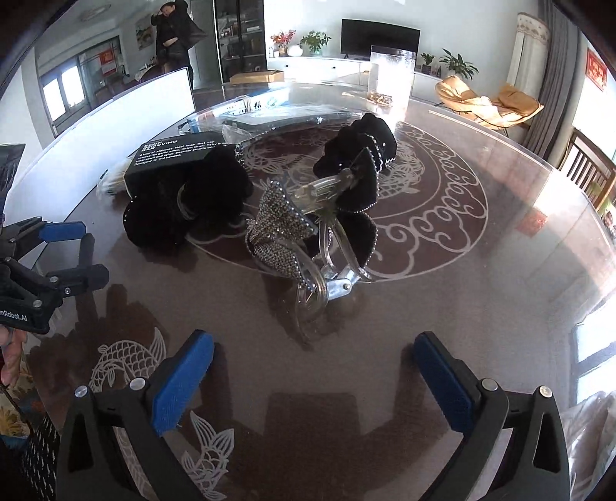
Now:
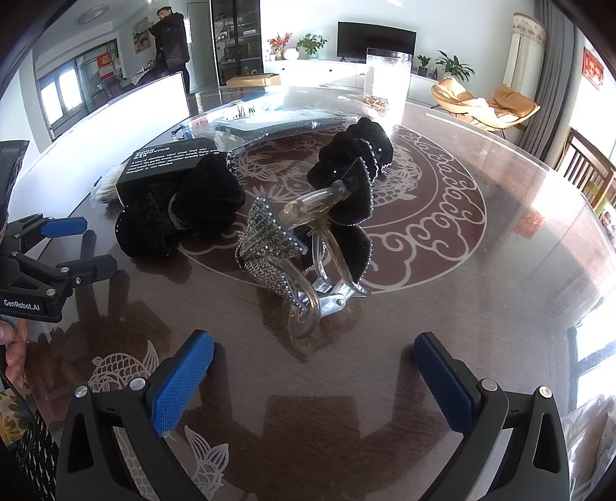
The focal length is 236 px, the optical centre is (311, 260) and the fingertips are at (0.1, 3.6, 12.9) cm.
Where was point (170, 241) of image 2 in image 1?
[178, 231]
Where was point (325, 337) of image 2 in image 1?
[329, 325]
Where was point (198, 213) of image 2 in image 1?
[207, 203]
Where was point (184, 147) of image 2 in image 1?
[192, 140]
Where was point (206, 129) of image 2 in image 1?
[213, 123]
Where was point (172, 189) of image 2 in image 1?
[180, 180]
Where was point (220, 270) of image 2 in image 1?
[228, 258]
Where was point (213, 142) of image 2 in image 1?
[220, 135]
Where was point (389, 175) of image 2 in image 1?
[393, 170]
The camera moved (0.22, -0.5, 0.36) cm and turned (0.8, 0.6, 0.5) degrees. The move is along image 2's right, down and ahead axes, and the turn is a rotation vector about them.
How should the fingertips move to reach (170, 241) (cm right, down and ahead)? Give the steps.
Same point in image 1: (178, 231)
Lens distortion: too large to triangulate
Depth by eye ≈ 14.6 cm
Right of the camera ≈ -10.0 cm
Down from the camera ≈ -1.3 cm
From the fingertips = (right, down, depth) − fingertips = (-10.0, -1.3, 14.6) − (0.1, 3.6, 12.9) = (-10.1, -4.9, 1.7) cm
If I closed now, would that point be between the fingertips? no
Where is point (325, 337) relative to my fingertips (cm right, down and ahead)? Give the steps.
Same point in image 1: (329, 325)
Lens distortion: small
With the camera's turn undone = (329, 325) rotated by (-0.8, -0.6, -0.5) degrees = (327, 328)
Shift in y = 328 − 337 = -9 px, too small to triangulate
Depth by eye ≈ 12.2 cm
Right of the camera ≈ 0.7 cm
Down from the camera ≈ 4.2 cm
From the fingertips = (right, down, depth) − fingertips = (0.7, 4.2, 12.2) − (0.1, 3.6, 12.9) = (0.6, 0.6, -0.7) cm
If I closed now, would that point be between the fingertips? yes
